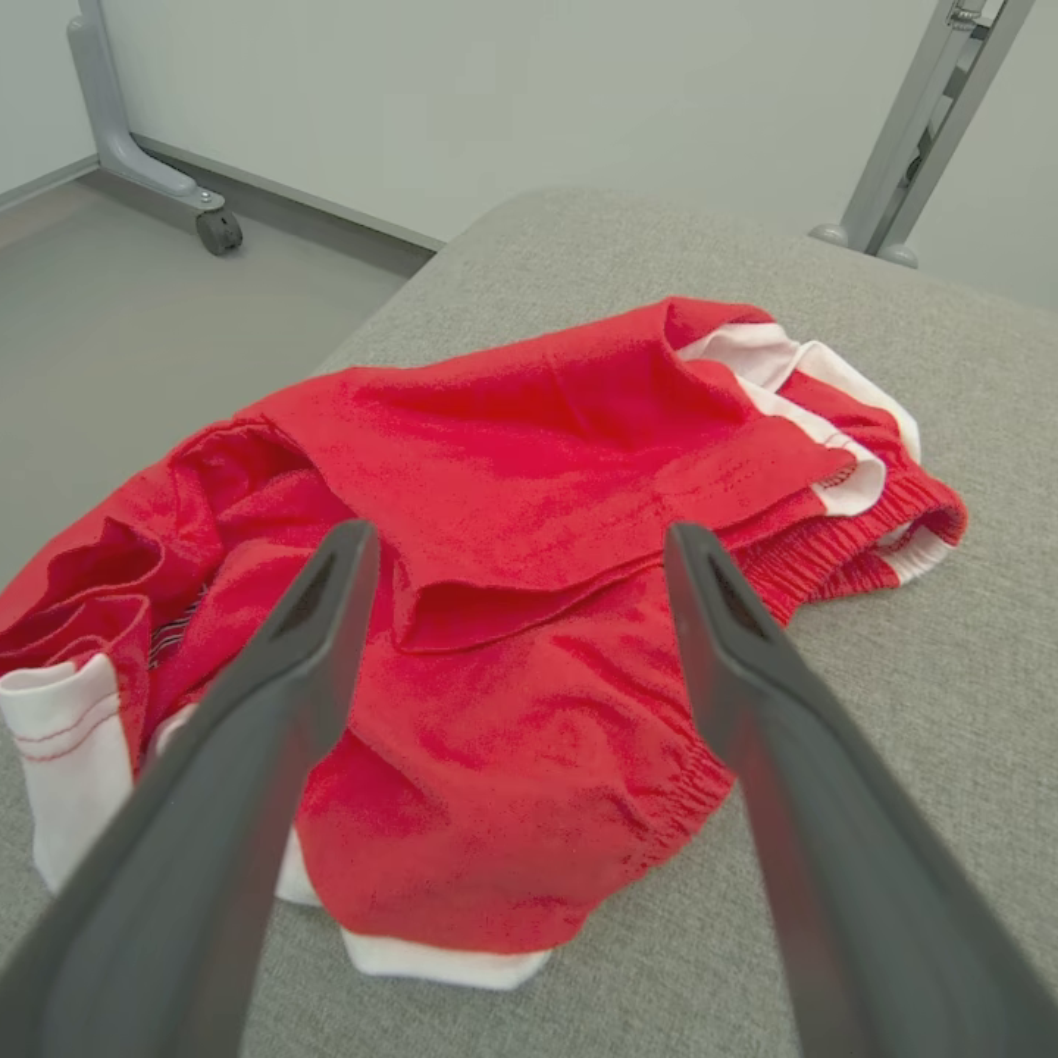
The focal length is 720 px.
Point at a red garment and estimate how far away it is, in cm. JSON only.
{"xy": [517, 781], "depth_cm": 14.0}
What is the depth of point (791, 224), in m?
0.670
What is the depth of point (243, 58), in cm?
79.6
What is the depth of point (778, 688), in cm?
7.4
